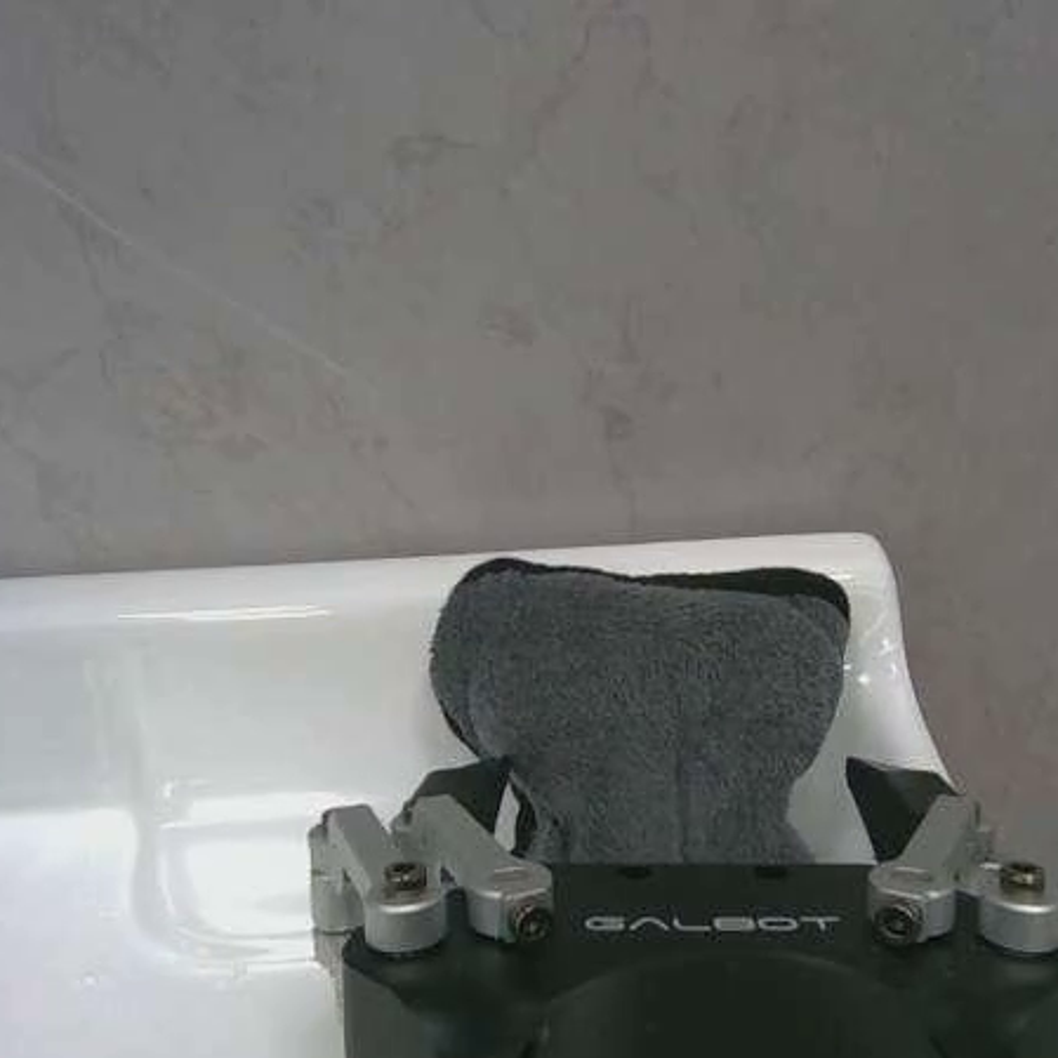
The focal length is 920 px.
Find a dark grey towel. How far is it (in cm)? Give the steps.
Pixel: (658, 708)
Edge pixels: (441, 706), (827, 722)
Apparent size = √((827 - 441)² + (722 - 706)²) = 386 px
Actual size ≈ 9.1 cm
Distance = focal length · actual size / apparent size = 920 · 9.1 / 386 = 21.7 cm
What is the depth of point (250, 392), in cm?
23.2
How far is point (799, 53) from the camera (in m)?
0.201
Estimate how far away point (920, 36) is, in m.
0.202
